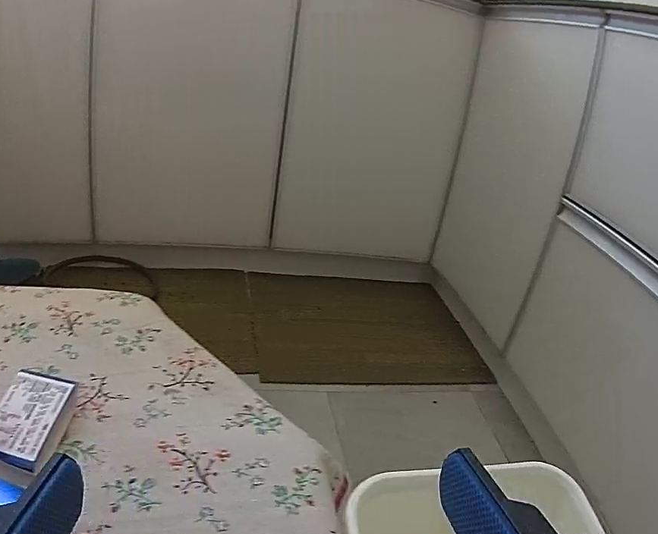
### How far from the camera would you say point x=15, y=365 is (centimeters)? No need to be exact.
The depth is 34cm.

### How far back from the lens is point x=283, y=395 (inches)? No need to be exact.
Maybe 30in.

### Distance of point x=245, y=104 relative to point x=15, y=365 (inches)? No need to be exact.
Close to 28in.

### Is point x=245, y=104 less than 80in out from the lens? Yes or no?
Yes.

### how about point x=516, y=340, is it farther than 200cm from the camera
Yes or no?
No.

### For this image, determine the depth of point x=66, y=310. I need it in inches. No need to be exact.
17in, roughly.

